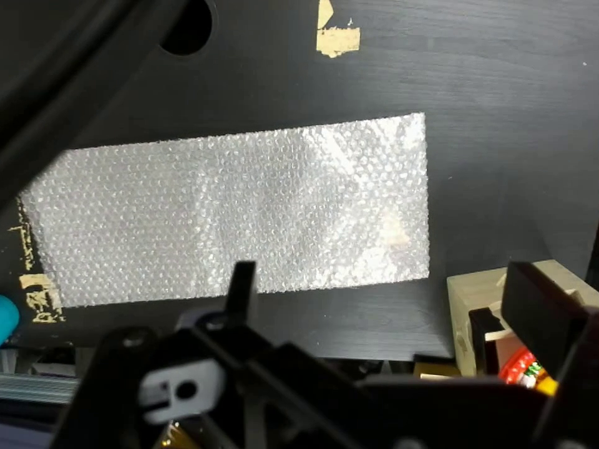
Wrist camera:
Input: For this image, determine the depth of the table at column 513, row 174.
Output: 58 cm
Input: How far is the bubble wrap at column 238, row 212 from me, looking through this camera?
Output: 59 cm
Input: How far from the camera would you say the wooden block at column 475, row 291 is?
Output: 57 cm
Input: How much distance separates the camera from the spot at column 196, row 332?
Output: 11 cm
Input: Is the spot at column 300, row 113 less than 100 cm away from where the picture was taken? Yes or no?
Output: yes
